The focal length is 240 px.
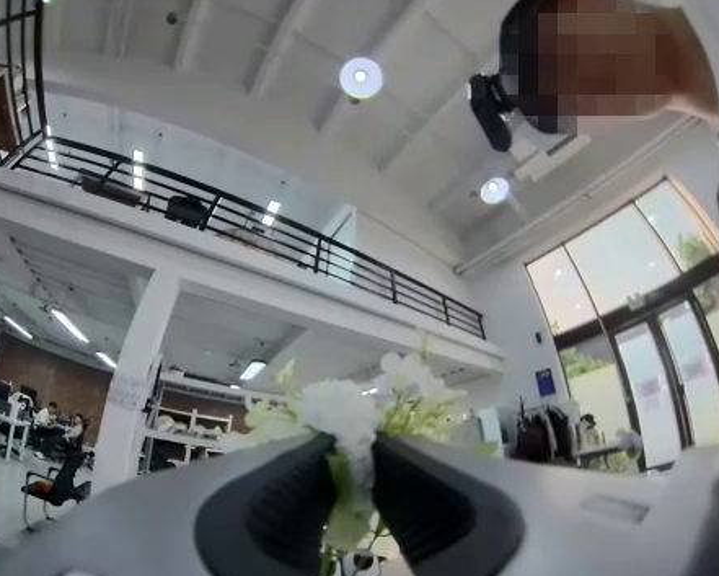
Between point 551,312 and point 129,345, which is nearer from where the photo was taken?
point 129,345

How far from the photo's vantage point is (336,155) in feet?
15.189

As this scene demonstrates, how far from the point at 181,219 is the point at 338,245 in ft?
6.479

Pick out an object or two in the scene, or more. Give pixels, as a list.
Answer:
- flowers (344,405)

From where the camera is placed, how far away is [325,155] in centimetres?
443.8

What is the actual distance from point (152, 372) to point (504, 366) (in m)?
5.308

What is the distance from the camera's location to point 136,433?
1114 millimetres

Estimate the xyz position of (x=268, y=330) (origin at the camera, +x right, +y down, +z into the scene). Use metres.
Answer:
(-1.240, 0.564, 3.172)

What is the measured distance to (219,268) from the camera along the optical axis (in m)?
2.024

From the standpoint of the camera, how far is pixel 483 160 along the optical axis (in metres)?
4.599

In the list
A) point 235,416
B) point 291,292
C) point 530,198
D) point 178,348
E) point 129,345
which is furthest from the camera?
point 235,416

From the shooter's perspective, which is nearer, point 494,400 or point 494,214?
point 494,400

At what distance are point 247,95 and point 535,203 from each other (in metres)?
6.194

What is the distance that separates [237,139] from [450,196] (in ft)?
14.512

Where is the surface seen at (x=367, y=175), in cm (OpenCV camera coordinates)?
(17.9, -232.8, 492.6)

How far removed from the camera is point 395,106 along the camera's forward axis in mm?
4140

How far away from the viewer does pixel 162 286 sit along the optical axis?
1.641 meters

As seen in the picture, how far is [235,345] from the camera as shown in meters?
3.524
